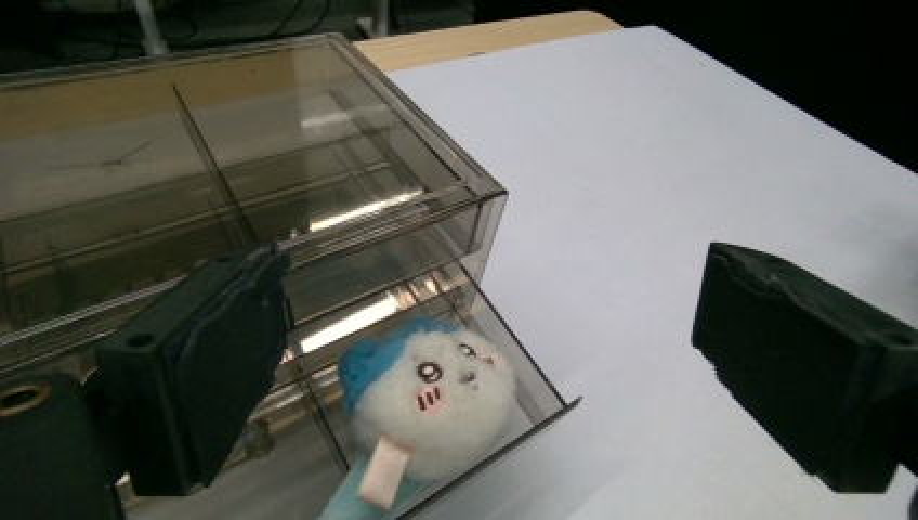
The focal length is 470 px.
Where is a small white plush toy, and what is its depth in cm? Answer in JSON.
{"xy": [429, 382], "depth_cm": 15.0}
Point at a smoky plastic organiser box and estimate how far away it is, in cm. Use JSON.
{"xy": [187, 157], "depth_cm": 21.3}
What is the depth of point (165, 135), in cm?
20.7
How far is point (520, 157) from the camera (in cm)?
35.7
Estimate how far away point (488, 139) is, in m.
0.365
